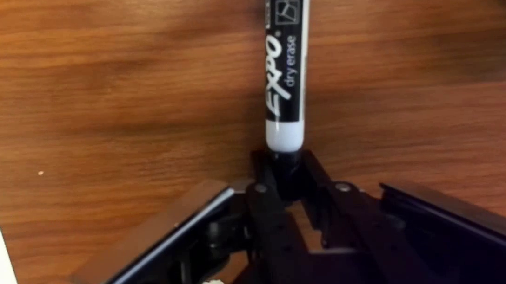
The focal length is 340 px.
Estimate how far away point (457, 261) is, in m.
0.102
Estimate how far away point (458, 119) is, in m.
0.156
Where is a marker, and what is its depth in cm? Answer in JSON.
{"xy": [285, 61], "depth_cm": 12.9}
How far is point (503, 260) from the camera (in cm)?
9.2
